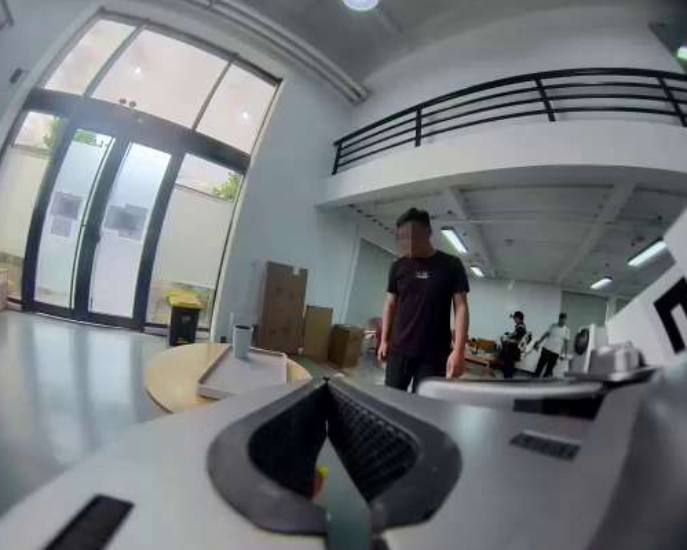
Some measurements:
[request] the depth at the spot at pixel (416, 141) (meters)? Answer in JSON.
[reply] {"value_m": 2.29}
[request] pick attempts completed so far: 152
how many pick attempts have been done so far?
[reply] 152 pick attempts have been completed so far.
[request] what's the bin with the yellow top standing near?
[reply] it's standing near the glass doors, by the round wooden table.
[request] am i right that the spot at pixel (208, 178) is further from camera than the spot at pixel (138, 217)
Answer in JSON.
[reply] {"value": true}
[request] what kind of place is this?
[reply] it's a big indoor room with white walls, a high ceiling and an upper level with a railing.
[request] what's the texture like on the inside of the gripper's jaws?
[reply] the inner faces are black with a bumpy, grid-like texture.
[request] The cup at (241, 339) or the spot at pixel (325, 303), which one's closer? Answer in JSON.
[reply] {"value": "cup at (241, 339)"}
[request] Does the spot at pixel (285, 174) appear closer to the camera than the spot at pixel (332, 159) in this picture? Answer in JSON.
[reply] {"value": true}
